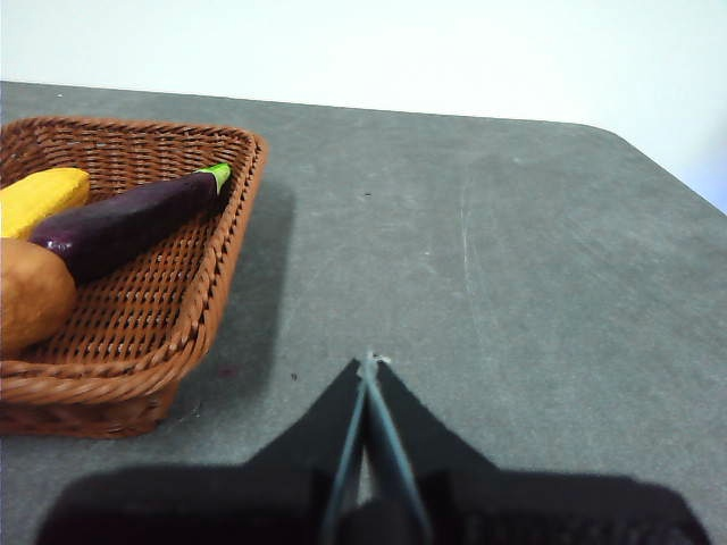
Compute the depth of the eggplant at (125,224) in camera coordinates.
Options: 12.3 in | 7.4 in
12.3 in

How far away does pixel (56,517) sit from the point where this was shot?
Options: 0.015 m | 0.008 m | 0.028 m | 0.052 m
0.052 m

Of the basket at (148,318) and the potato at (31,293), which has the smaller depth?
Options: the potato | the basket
the potato

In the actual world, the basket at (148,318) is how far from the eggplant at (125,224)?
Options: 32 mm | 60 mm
60 mm

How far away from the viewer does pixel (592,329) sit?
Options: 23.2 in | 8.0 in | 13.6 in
13.6 in

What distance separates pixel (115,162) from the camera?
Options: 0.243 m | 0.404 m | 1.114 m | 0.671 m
0.404 m

